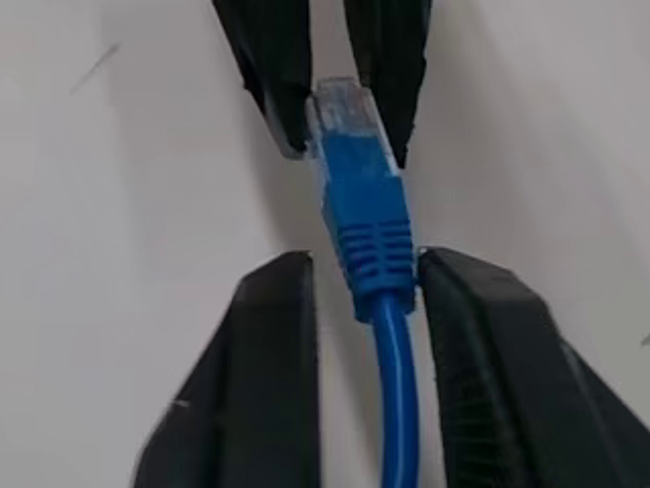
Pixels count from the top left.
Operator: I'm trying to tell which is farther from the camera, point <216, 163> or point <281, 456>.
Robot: Farther: point <216, 163>
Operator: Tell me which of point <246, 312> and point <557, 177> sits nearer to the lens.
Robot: That's point <246, 312>.
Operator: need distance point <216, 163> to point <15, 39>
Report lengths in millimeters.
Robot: It comes to 66 mm.
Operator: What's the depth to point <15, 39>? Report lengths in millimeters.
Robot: Somewhere near 202 mm.
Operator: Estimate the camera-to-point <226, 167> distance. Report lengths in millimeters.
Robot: Its depth is about 190 mm.
